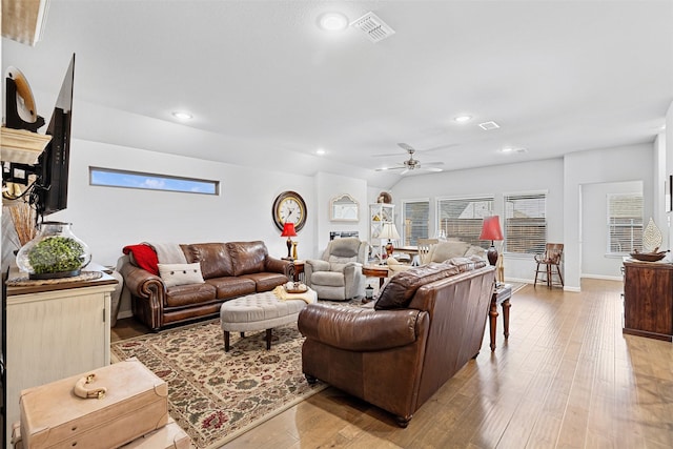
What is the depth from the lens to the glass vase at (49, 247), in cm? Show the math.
Edge pixels: (16, 256), (91, 256)
Physical size across the line of sight ≈ 38.6 cm
Size in pixels = 91 - 16 = 75 px
Focal length ≈ 320 px
Depth = focal length · physical size / size in pixels = 320 · 38.6 / 75 = 164.7 cm
